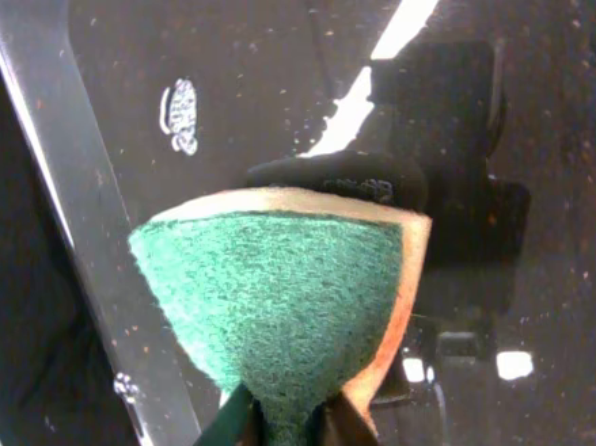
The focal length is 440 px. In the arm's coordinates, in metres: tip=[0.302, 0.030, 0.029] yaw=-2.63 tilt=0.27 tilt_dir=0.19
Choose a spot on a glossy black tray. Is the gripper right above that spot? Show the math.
Glossy black tray: at (562, 204)
Going straight down, the gripper lands at: (285, 403)
Gap right in the image ≈ 0.057 m
Gap up in the image ≈ 0.039 m
Image right, in the arm's axes = (cos(yaw), sin(yaw)) = (cos(-2.63), sin(-2.63)) = (-0.872, -0.490)
Image up, in the arm's axes = (-sin(yaw), cos(yaw)) = (0.490, -0.872)
Move = gap right × image right + gap up × image up = 0.057 × (-0.872, -0.490) + 0.039 × (0.490, -0.872) = (-0.031, -0.062) m
New position = tip + move = (0.302, 0.030) + (-0.031, -0.062) = (0.271, -0.032) m
Length of the move = √((-0.031)² + (-0.062)²) = 0.069 m
Lined up (within 0.02 m)? 0.069 ≥ 0.02, so no
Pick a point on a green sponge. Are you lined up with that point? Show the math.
Green sponge: at (277, 312)
Going straight down, the gripper lands at: (285, 403)
Gap right in the image ≈ 0.000 m
Gap up in the image ≈ 0.026 m
Image right, in the arm's axes = (cos(yaw), sin(yaw)) = (cos(-2.63), sin(-2.63)) = (-0.872, -0.490)
Image up, in the arm's axes = (-sin(yaw), cos(yaw)) = (0.490, -0.872)
Move = gap right × image right + gap up × image up = 0.000 × (-0.872, -0.490) + 0.026 × (0.490, -0.872) = (0.013, -0.023) m
New position = tip + move = (0.302, 0.030) + (0.013, -0.023) = (0.315, 0.007) m
Length of the move = √(0.013² + (-0.023)²) = 0.026 m
Lined up (within 0.02 m)? 0.026 ≥ 0.02, so no
